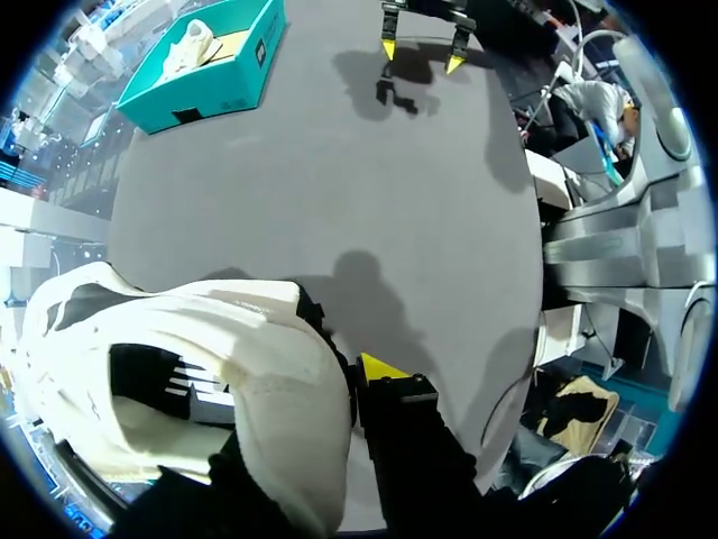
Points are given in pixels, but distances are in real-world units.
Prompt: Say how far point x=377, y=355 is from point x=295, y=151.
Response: 14.5 in

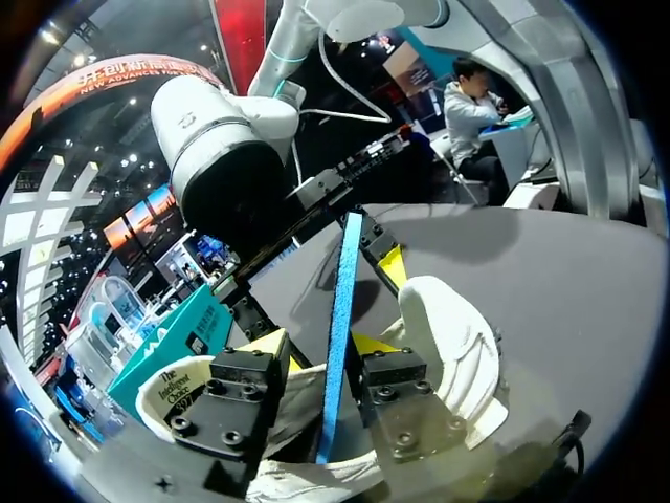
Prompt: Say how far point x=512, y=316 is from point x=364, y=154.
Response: 100.8 in

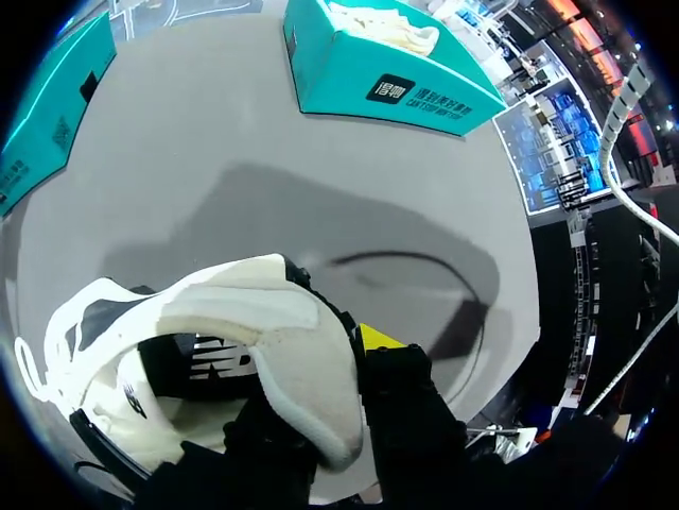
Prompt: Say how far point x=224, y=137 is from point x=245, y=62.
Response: 6.6 in

